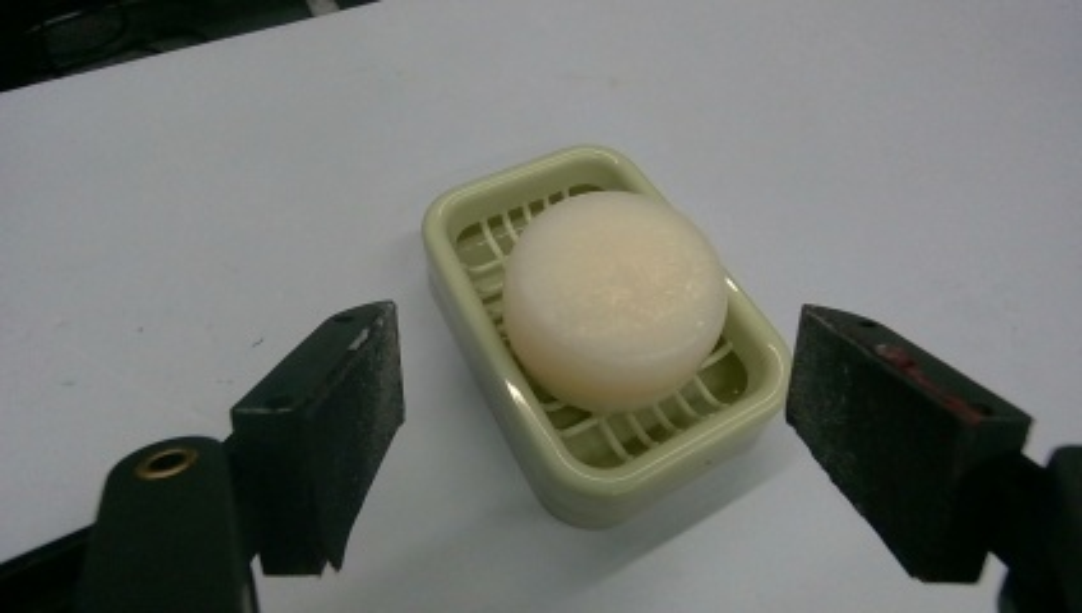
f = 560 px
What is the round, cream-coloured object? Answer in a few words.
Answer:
A bar of soap
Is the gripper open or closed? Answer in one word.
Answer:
Open
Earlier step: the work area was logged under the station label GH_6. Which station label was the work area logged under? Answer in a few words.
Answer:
GH_6
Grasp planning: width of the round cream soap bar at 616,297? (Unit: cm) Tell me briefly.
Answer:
About 6.3 cm, judging by the image.
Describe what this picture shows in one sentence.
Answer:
A round cream bar of soap sits in a pale green slotted dish on a white surface, with two dark gripper jaws on either side in the foreground.
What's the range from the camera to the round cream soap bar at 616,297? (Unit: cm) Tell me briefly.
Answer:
Looks like 15.3 cm.
